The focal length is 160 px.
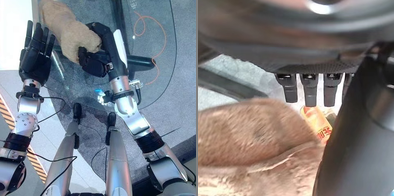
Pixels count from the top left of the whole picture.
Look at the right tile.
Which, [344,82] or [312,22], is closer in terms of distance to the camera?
[312,22]

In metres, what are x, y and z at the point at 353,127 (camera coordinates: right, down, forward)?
(0.022, 0.011, 0.057)

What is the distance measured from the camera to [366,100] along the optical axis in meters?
0.052

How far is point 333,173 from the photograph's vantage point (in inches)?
2.68

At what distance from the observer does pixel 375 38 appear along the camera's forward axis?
0.048 m

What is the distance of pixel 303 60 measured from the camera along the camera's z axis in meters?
0.065

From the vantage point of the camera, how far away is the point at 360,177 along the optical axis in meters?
0.059

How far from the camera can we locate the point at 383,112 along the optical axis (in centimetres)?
4.7

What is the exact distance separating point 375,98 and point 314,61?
29 mm

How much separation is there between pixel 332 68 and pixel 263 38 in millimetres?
42

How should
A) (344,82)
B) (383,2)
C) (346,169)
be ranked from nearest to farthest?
(383,2) → (346,169) → (344,82)

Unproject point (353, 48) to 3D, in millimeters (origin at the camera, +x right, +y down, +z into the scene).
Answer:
(20, -17, 54)

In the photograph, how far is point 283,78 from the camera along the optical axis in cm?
14.4

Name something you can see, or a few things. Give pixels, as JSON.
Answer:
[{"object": "cloth", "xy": [228, 151]}]

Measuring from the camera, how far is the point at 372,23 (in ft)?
0.145

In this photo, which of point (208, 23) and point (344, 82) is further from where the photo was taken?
point (344, 82)
